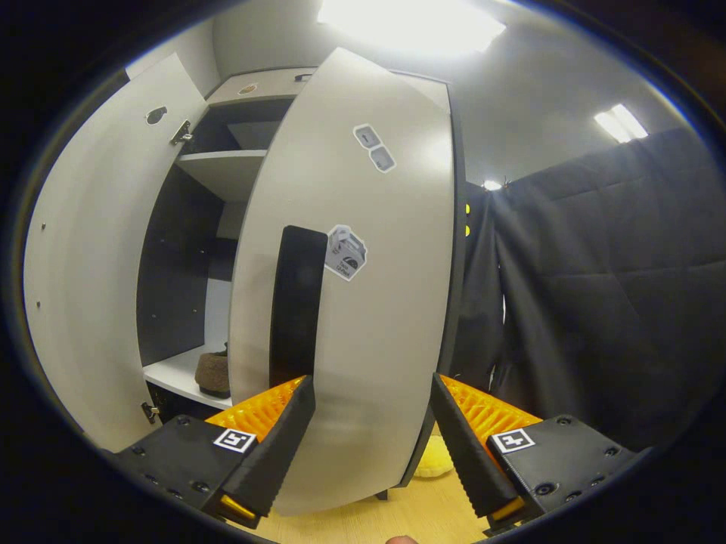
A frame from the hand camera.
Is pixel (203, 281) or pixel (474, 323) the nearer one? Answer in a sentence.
Pixel (203, 281) sits closer.
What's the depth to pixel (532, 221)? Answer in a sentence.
It's 881 mm away.
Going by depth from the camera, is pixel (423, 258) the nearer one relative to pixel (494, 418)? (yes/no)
no
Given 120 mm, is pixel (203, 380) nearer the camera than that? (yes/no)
no
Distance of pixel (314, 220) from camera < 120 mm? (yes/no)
no
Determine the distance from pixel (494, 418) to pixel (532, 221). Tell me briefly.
approx 1123 mm
